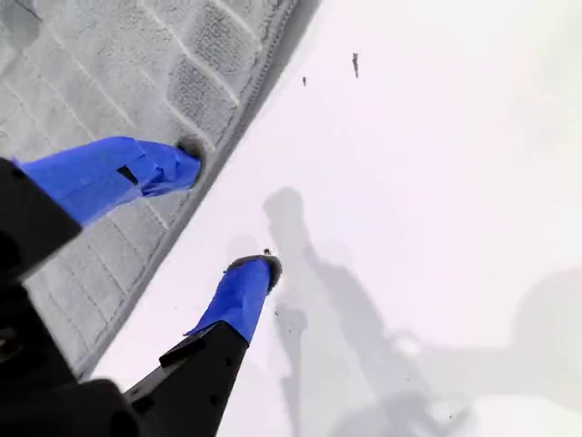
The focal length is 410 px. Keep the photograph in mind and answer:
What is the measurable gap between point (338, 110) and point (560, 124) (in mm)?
76

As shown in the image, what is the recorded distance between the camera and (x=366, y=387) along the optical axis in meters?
0.166

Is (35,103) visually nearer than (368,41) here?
No

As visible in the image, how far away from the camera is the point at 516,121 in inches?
5.48

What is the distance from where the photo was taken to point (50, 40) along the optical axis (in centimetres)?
22.6

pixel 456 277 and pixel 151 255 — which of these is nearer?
pixel 456 277

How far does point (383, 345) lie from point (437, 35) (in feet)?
0.385

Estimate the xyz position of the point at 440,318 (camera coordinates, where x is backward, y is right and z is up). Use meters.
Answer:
(-0.153, 0.054, -0.037)

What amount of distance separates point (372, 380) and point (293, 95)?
0.120m

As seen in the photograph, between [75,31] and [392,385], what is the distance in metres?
0.232

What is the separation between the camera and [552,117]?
13.5 cm

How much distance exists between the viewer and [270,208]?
0.584 ft

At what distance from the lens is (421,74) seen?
15.1 centimetres

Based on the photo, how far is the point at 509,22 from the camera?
138 mm

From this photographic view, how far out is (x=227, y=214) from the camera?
0.187 m

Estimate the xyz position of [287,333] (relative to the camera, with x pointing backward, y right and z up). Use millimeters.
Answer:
(-179, -3, -50)

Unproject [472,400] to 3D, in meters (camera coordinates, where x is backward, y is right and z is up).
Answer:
(-0.150, 0.065, -0.066)

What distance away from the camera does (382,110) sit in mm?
157

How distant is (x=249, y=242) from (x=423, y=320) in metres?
0.079

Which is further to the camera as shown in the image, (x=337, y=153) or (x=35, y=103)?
(x=35, y=103)

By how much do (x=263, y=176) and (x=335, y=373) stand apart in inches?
3.48
